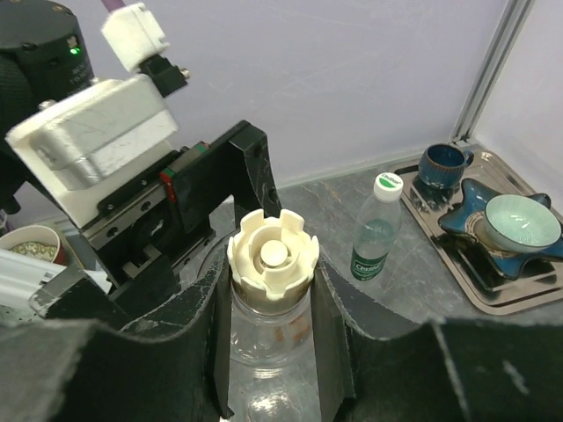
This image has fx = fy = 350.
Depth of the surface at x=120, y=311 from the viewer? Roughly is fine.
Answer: 16 cm
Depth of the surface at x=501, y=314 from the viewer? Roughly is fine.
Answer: 51 cm
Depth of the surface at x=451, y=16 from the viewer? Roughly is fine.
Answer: 62 cm
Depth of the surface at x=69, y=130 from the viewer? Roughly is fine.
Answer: 11 cm
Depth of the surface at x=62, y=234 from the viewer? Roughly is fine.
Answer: 62 cm
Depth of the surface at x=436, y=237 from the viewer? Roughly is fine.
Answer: 62 cm
